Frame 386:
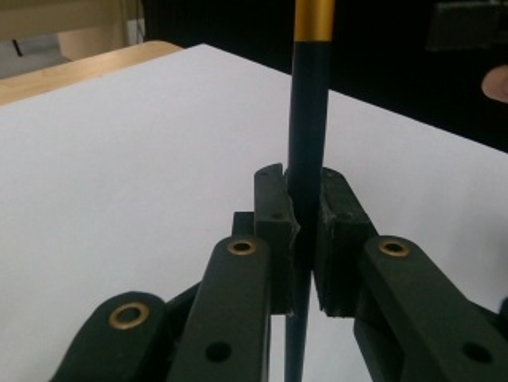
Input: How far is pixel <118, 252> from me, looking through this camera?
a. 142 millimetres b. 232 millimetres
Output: b
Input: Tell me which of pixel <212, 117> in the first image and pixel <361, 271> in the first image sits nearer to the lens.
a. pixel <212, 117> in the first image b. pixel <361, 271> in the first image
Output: b
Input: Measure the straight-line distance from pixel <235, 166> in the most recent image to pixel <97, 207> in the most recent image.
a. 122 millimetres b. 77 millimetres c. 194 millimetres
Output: a
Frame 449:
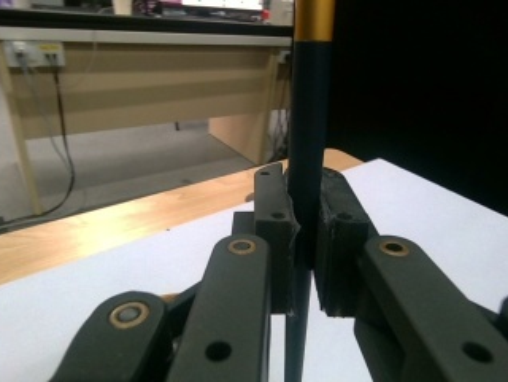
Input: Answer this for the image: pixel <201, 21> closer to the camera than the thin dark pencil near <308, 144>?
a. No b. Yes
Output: a
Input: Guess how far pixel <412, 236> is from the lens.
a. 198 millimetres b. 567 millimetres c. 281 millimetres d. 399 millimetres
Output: d
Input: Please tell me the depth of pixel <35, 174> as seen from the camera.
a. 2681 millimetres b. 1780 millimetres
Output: b
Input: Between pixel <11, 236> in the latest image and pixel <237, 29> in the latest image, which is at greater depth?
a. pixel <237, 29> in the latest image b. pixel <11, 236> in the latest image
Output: a
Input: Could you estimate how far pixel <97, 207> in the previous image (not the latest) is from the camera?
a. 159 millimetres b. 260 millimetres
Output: b
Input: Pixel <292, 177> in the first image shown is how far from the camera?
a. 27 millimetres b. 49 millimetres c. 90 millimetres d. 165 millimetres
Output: c
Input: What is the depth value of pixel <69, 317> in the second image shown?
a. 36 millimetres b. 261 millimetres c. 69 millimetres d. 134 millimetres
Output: b
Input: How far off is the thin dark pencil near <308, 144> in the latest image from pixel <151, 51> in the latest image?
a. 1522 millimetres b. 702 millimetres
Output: a
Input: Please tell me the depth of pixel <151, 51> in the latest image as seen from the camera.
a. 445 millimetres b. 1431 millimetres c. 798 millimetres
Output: b
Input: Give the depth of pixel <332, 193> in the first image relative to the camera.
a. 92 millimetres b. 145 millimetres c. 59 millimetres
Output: a
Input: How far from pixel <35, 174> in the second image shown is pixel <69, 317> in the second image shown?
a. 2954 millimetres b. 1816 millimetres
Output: b
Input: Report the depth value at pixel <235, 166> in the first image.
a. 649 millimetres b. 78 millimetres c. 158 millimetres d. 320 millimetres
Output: d
